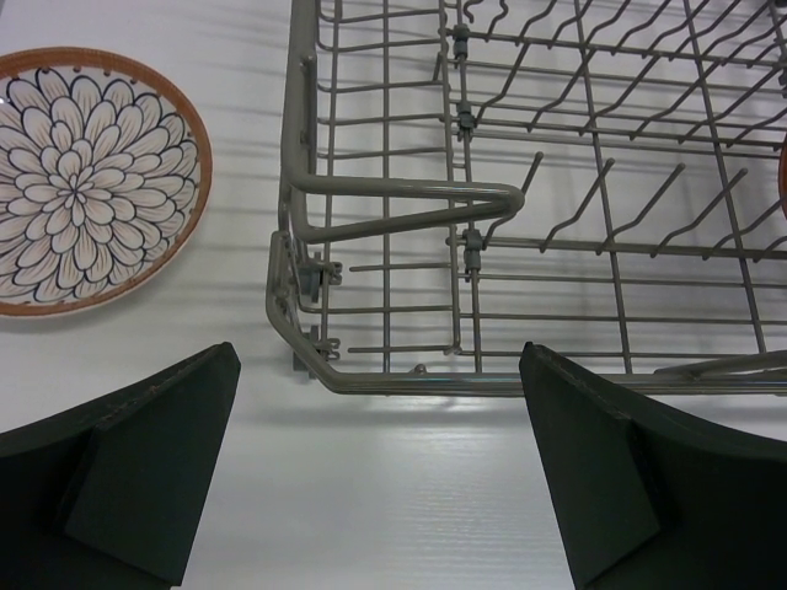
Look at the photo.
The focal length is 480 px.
my fingertips and the dish rack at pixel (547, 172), less than 800 millimeters apart?
yes
To get my fingers lined up with the flower-patterned plate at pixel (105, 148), which way and how far do I move sideways, in mm?
left 214
With 130 millimeters more along my pointing direction, would I still be short of the flower-patterned plate?
yes
